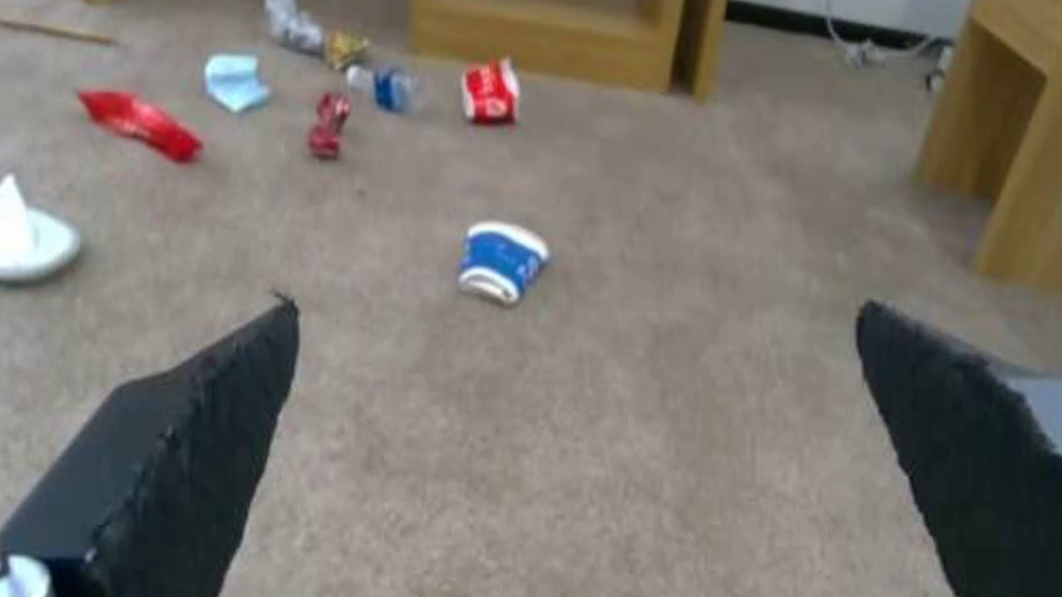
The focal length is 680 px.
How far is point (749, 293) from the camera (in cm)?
100.5
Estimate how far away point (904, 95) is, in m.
1.83
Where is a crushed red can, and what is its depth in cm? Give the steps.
Location: (492, 84)
Opposite edges: (462, 91), (519, 91)
Span in pixels = 519 - 462 = 57 px
Real span ~ 11.0 cm
Distance from the camera = focal length * real span / span in pixels = 680 * 11.0 / 57 = 131.2 cm
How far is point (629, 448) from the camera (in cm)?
74.7
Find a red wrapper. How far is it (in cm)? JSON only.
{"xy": [122, 113], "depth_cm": 105.5}
